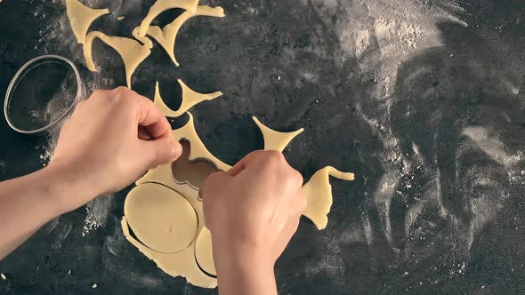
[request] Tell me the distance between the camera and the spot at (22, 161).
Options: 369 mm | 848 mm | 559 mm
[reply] 848 mm
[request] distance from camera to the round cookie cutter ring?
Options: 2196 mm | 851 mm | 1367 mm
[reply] 851 mm
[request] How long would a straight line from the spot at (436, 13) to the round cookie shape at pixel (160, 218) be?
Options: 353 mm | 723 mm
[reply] 353 mm
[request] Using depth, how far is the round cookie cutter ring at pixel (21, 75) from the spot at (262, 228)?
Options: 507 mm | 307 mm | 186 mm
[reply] 307 mm
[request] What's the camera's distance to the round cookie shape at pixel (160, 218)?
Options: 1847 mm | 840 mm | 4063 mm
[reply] 840 mm
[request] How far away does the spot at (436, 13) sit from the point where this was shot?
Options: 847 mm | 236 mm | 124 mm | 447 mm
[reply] 847 mm
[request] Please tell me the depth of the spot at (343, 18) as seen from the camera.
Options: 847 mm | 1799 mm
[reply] 847 mm
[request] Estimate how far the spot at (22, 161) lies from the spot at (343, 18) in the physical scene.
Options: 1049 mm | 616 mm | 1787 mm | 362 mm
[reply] 362 mm
